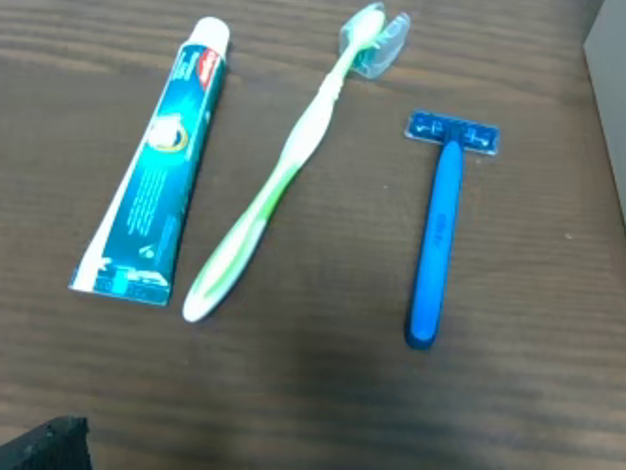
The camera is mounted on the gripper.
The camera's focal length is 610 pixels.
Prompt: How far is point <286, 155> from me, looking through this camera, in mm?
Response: 263

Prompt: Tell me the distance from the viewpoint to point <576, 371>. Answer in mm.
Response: 217

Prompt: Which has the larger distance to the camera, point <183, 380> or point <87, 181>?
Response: point <87, 181>

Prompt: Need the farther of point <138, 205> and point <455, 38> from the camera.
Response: point <455, 38>

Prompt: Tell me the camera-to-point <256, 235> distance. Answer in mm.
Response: 239

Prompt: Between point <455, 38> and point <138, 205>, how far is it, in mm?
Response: 195

